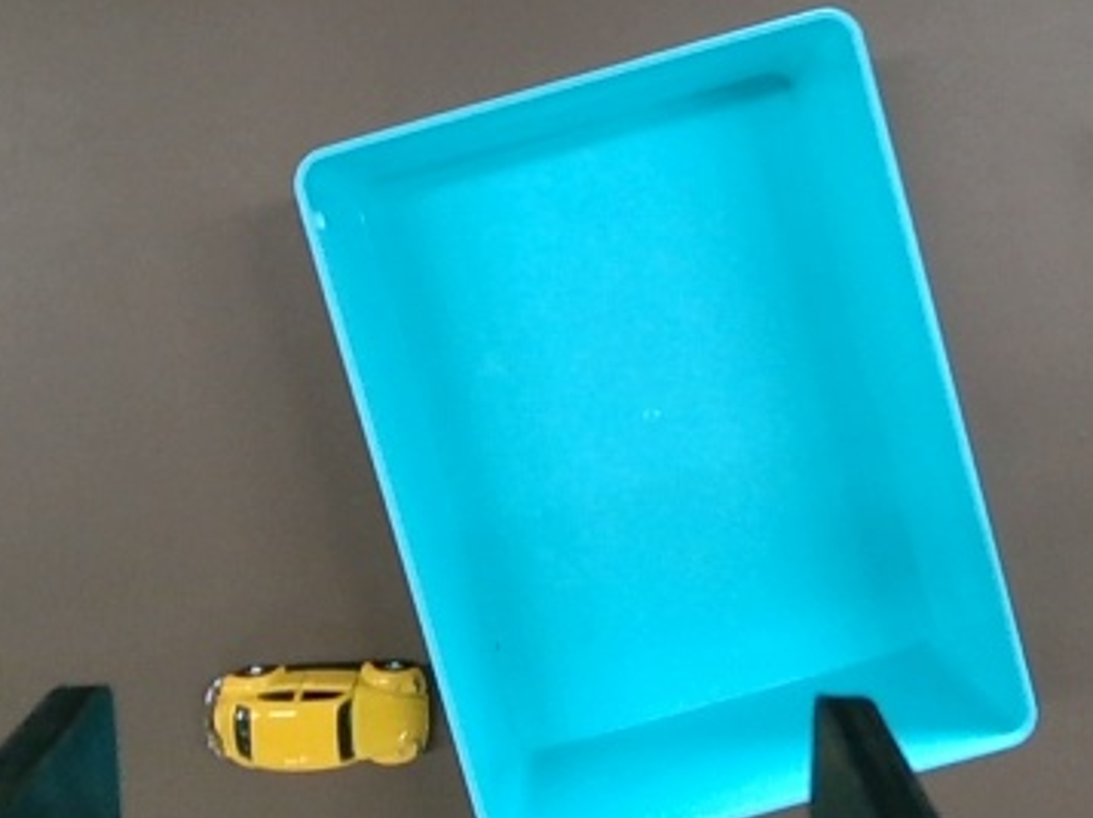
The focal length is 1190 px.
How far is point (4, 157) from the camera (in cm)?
58.9
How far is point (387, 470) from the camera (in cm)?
50.0
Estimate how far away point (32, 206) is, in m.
0.589
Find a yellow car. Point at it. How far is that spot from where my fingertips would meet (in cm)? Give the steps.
Where the fingertips would meet: pixel (474, 721), depth ≈ 16.4 cm
Yellow car: pixel (295, 715), depth ≈ 56.6 cm
Forward = object depth - fingertip depth = 56.6 - 16.4 = 40.2 cm
Right of the fingertips ≈ -11.2 cm
Down from the fingertips ≈ 14.4 cm
Total distance = √(forward² + right² + down²) = √(40.2² + (-11.2)² + 14.4²) = 44.1 cm
